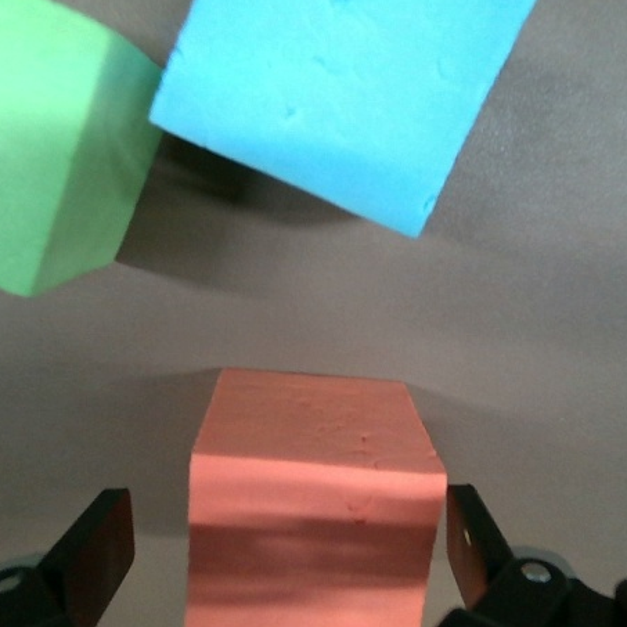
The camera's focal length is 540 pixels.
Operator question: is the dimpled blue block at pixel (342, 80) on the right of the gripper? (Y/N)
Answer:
Y
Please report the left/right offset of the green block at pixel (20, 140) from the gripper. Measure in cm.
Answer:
5 cm left to line up with the green block at pixel (20, 140).
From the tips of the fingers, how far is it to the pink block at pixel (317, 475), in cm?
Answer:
4 cm, roughly.
